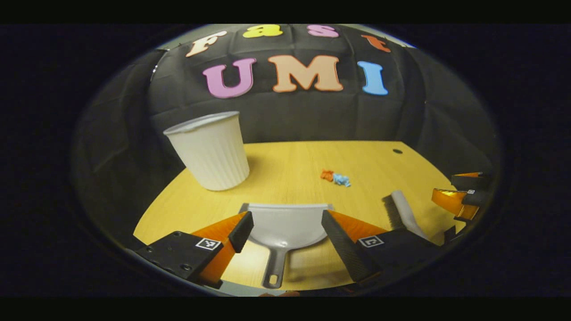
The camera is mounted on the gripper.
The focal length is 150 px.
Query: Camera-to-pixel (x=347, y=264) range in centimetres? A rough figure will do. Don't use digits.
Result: Six centimetres.
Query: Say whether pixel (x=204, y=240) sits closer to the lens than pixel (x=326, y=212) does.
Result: Yes.
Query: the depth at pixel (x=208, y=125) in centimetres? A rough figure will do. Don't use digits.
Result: Twenty-three centimetres.
